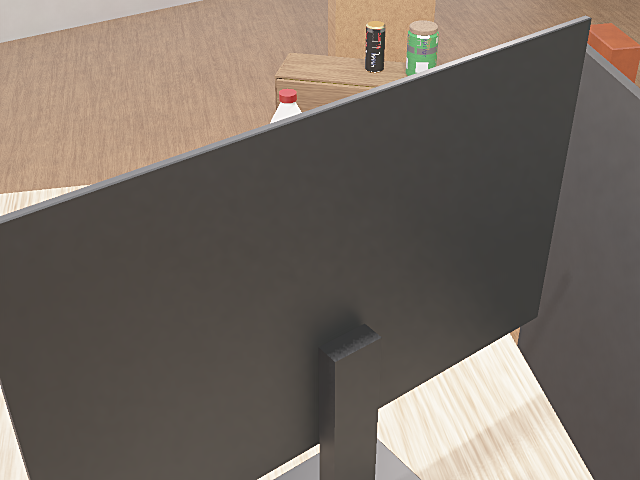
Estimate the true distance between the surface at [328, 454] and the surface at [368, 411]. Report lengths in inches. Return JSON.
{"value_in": 2.4}
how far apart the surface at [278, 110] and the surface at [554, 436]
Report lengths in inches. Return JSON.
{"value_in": 27.8}
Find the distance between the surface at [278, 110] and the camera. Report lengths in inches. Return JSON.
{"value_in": 57.8}
